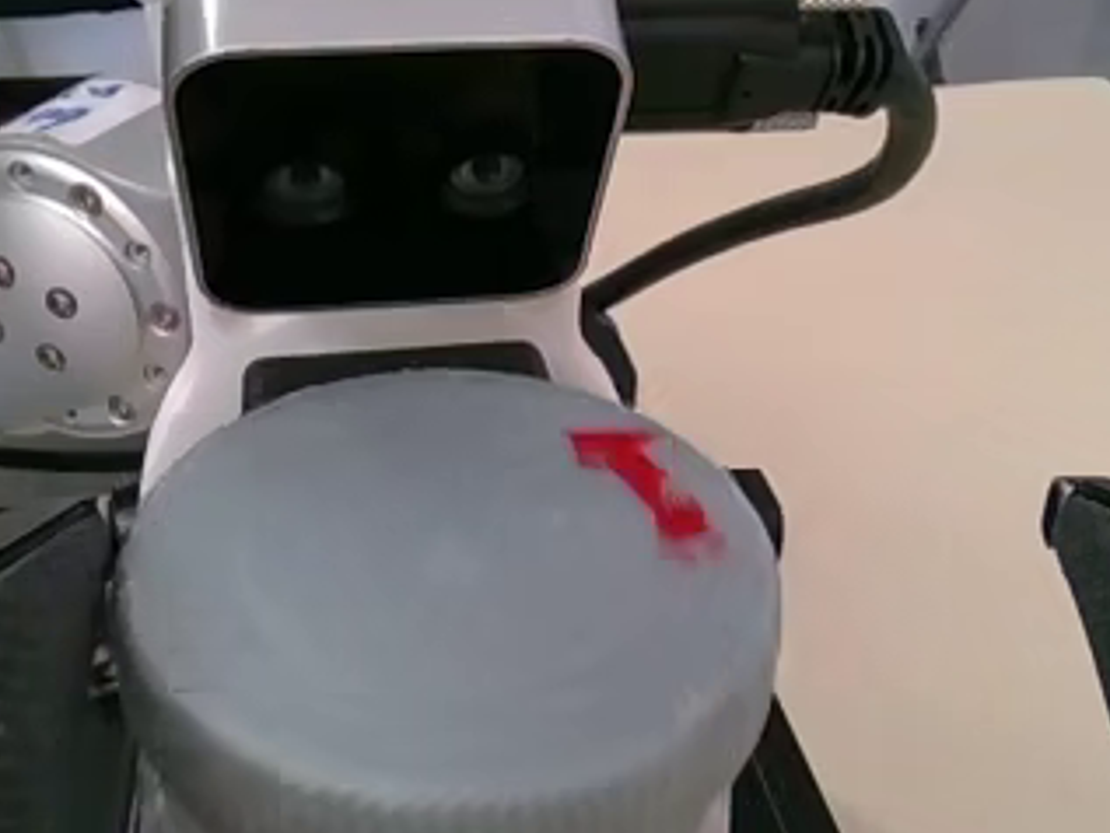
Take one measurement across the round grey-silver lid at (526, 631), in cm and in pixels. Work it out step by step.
True size ~ 4.1 cm
Edge pixels: (124, 631), (779, 631)
Size in the image = 779 - 124 = 655 px
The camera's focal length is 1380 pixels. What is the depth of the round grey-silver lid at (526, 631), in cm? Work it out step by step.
Depth = focal length * true size / size in the image = 1380 * 4.1 / 655 = 8.6 cm
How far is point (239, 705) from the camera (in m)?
0.078
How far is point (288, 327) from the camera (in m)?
0.141
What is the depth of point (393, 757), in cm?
7.4
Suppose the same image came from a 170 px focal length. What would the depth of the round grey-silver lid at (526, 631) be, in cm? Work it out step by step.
Depth = focal length * true size / size in the image = 170 * 4.1 / 655 = 1.1 cm
